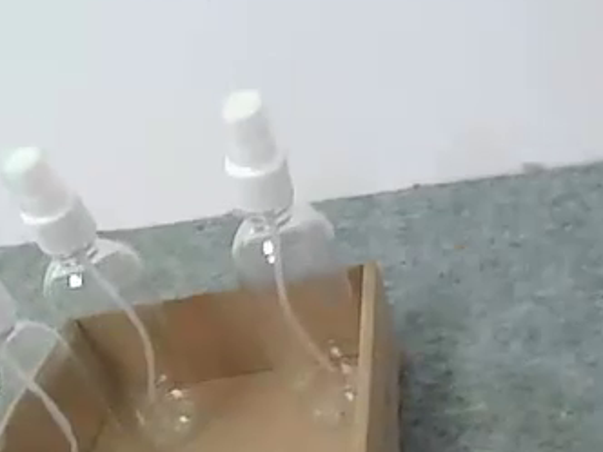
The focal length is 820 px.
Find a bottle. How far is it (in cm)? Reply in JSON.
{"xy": [91, 275], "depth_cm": 36.5}
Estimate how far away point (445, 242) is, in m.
0.52
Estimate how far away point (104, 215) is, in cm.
62.0
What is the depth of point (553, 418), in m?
0.40
